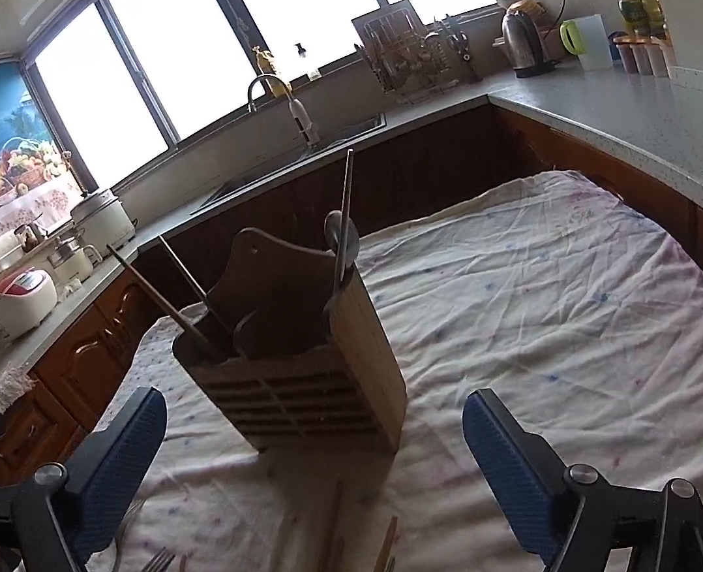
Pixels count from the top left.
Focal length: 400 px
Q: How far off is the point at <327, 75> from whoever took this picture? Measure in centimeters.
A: 161.0 centimeters, roughly.
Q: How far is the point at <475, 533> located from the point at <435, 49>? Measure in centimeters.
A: Estimated: 159.2 centimeters.
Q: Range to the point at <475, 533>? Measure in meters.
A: Depth: 0.211 meters.
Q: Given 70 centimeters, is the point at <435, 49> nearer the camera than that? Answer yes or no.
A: No
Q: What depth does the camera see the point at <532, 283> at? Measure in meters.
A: Somewhere near 0.390 meters.
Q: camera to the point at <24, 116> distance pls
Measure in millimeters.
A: 1613 millimeters or so.
